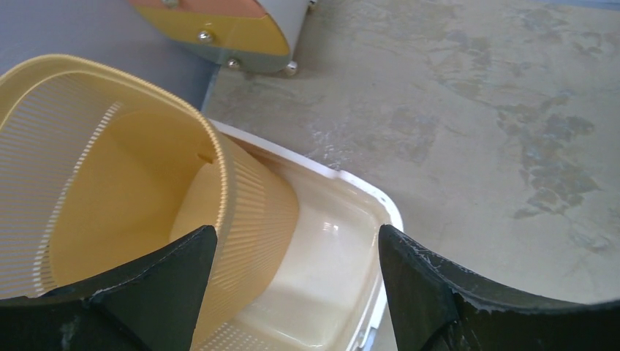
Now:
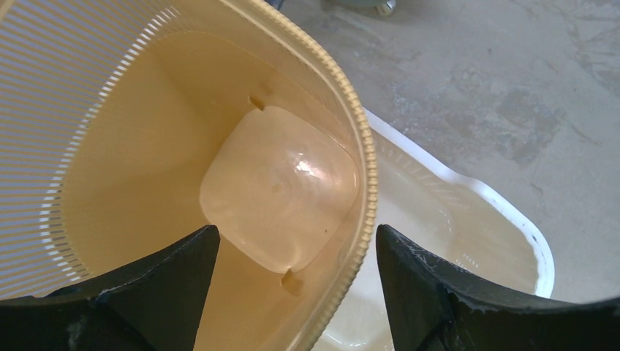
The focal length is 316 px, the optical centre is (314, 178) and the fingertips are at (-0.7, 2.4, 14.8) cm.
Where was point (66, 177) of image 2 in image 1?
[52, 234]
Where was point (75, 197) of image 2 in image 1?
[61, 248]
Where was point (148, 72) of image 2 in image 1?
[109, 146]
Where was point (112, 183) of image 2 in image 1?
[90, 237]
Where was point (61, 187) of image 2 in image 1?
[48, 243]
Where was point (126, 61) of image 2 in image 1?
[92, 140]
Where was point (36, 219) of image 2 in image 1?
[30, 269]
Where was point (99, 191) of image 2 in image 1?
[81, 243]
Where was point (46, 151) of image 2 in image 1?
[37, 216]
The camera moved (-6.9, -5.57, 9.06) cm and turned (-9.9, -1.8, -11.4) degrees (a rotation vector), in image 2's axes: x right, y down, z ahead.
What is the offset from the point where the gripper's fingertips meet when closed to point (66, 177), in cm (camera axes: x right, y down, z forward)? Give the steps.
Same point in image 1: (52, 234)
Lens distortion: small
Corrected for the turn = (52, 234) rotated by (9.9, 1.8, 11.4) degrees = (68, 128)
Shift in y = 128 − 177 = -49 px
Pixels from centre = 128 − 178 = -50 px
Depth = (focal length × move down − pixels from centre × move ahead) ÷ shift = (316 × (-5.57) − (-50) × 9.06) ÷ (-49) = (-1760.12 − (-453)) ÷ (-49) = -1307.12 ÷ (-49) = 26.7 cm
Right of the camera ≈ -21.3 cm
Down from the camera ≈ -0.1 cm
From the fingertips = (right, down, depth) − fingertips = (-21.3, -0.1, 26.7) − (-0.7, 2.4, 14.8) = (-20.6, -2.5, 11.9) cm
If I closed now, would that point be between the fingertips? no
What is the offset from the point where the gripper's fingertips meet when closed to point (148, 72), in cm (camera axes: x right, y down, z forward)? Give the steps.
Same point in image 1: (109, 146)
Lens distortion: small
Corrected for the turn = (109, 146) rotated by (9.9, 1.8, 11.4) degrees = (130, 50)
Shift in y = 50 − 72 = -22 px
Pixels from centre = 50 − 178 = -128 px
Depth = (focal length × move down − pixels from centre × move ahead) ÷ shift = (316 × (-5.57) − (-128) × 9.06) ÷ (-22) = (-1760.12 − (-1159.68)) ÷ (-22) = -600.44 ÷ (-22) = 27.3 cm
Right of the camera ≈ -14.5 cm
Down from the camera ≈ -9.3 cm
From the fingertips = (right, down, depth) − fingertips = (-14.5, -9.3, 27.3) − (-0.7, 2.4, 14.8) = (-13.8, -11.7, 12.5) cm
If I closed now, would that point be between the fingertips? no
